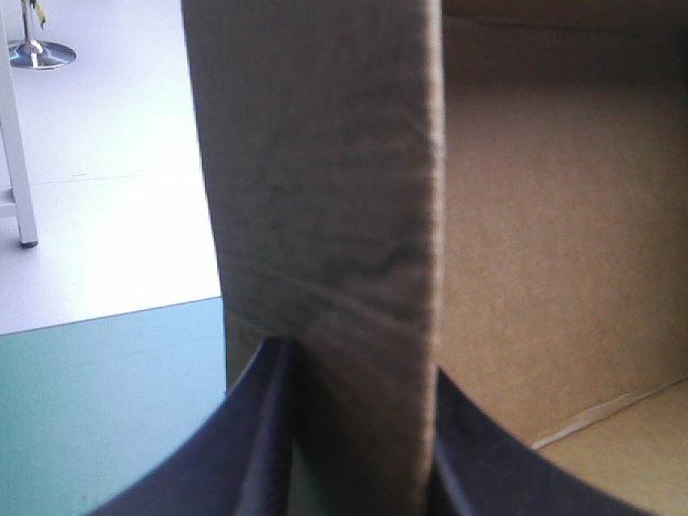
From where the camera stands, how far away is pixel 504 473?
2.70 inches

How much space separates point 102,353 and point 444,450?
468mm

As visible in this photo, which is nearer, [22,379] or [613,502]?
[613,502]

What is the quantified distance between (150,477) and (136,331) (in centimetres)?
46.9

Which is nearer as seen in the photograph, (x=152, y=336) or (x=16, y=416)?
(x=16, y=416)

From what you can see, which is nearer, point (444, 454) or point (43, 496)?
point (444, 454)

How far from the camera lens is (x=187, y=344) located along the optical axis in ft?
1.662

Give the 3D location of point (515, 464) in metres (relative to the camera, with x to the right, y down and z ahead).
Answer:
(0.021, 0.026, 0.071)

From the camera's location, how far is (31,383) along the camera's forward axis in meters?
0.446

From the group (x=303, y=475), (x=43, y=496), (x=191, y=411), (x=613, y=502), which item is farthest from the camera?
(x=191, y=411)

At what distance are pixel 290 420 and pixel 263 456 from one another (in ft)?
0.041

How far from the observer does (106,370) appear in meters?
0.469

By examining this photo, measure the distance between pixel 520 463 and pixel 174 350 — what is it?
1.528 ft

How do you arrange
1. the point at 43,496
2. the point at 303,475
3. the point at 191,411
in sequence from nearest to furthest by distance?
the point at 303,475 → the point at 43,496 → the point at 191,411

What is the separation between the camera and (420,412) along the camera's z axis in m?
0.079

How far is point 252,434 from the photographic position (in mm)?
80

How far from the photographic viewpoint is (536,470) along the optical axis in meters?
0.069

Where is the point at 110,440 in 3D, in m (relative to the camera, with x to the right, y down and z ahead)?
(-0.175, 0.136, 0.419)

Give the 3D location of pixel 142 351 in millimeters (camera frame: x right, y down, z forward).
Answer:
(-178, 83, 491)

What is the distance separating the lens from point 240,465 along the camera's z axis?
0.072 meters

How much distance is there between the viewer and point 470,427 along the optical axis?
80 mm
